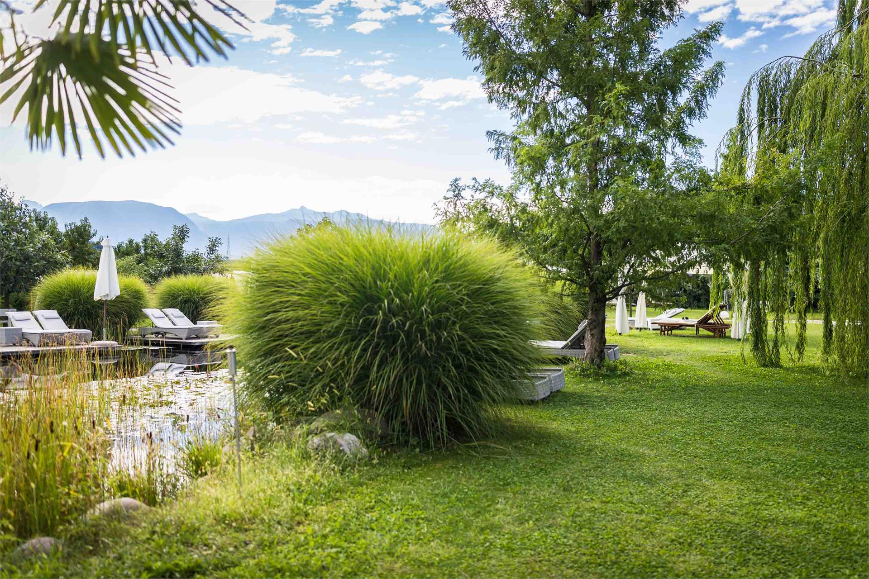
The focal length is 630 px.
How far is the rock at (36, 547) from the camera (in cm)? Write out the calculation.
Edge pixels: (18, 548), (59, 544)
Physical size: about 19.3 cm
Apparent size = sqrt((59 - 18)^2 + (548 - 544)^2) = 41 px
Depth = focal length * physical size / apparent size = 630 * 19.3 / 41 = 296.6 cm
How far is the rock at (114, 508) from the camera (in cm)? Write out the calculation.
Edge pixels: (87, 513), (148, 507)
Physical size: about 32.0 cm
Apparent size = sqrt((148 - 87)^2 + (513 - 507)^2) = 61 px
Depth = focal length * physical size / apparent size = 630 * 32.0 / 61 = 330.5 cm
